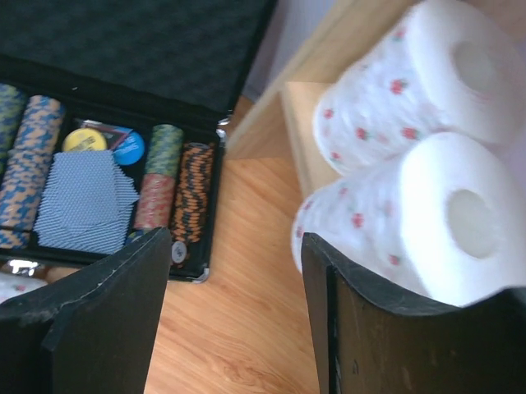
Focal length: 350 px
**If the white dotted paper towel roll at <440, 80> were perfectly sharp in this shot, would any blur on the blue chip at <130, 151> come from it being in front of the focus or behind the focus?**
behind the focus

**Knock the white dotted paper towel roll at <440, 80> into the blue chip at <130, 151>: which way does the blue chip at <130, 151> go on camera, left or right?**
left

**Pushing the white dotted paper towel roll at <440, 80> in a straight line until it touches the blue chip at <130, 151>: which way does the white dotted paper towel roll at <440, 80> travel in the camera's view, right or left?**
left

